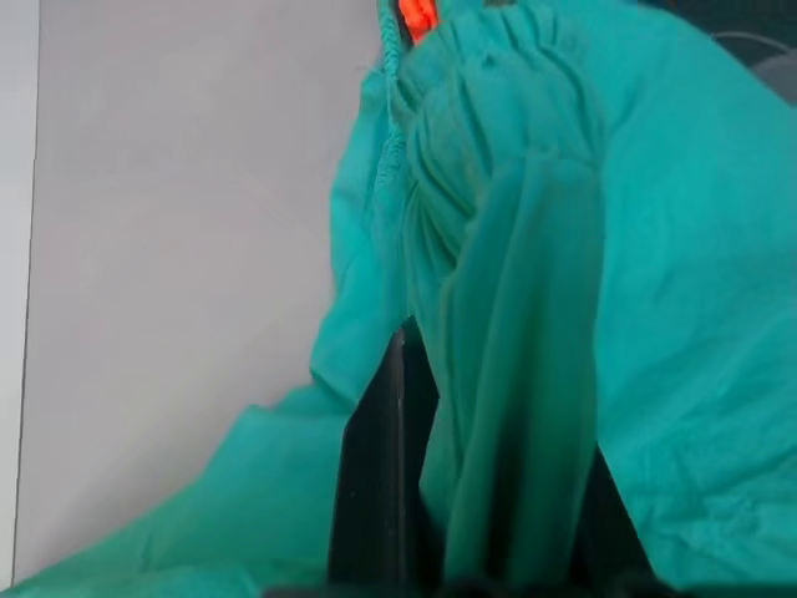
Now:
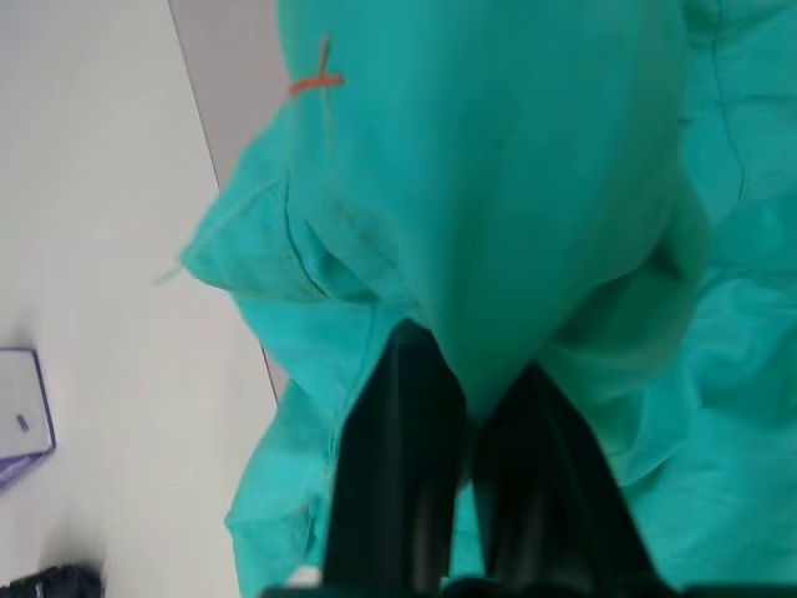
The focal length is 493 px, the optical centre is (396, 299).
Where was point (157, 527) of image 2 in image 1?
out of view
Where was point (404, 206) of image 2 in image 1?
moved
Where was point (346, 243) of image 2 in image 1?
moved
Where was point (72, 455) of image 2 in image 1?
out of view
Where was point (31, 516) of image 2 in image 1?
out of view
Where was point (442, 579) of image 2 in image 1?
on the gripper
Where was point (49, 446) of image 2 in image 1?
out of view
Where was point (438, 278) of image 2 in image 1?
moved
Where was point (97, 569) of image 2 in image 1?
out of view
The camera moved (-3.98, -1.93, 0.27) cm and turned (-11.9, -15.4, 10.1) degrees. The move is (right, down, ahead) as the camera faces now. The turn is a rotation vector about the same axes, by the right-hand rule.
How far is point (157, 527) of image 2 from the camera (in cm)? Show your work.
In image 1: out of view, so can't triangulate
Depth by eye: about 30.6 cm
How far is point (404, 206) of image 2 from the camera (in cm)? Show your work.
In image 1: it moved, so can't triangulate
Depth by eye: about 6.2 cm
